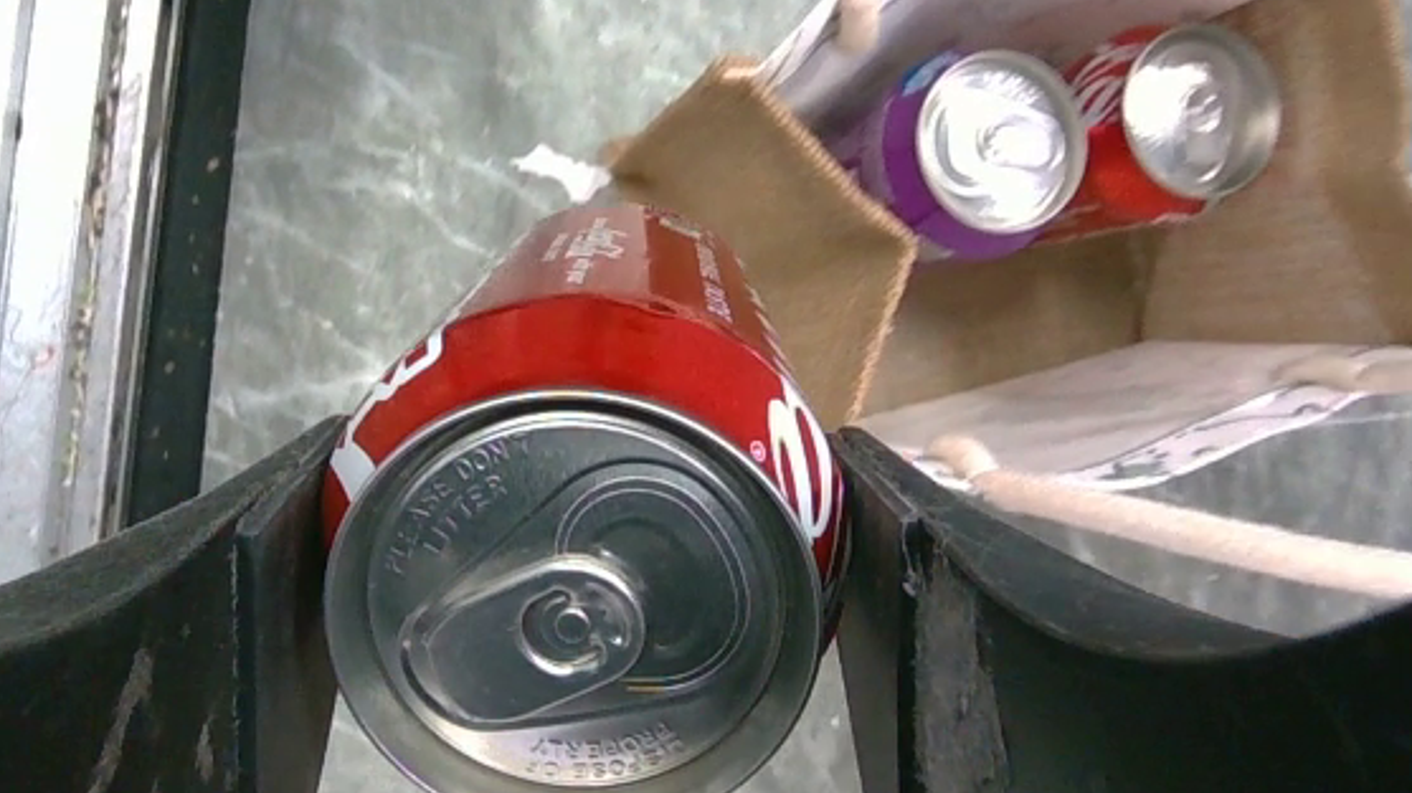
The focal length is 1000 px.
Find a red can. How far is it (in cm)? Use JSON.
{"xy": [1180, 102], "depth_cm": 30.5}
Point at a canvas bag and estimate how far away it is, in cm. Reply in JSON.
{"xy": [1263, 302], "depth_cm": 33.9}
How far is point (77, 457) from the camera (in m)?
0.355
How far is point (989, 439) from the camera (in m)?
0.340
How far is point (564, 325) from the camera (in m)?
0.113
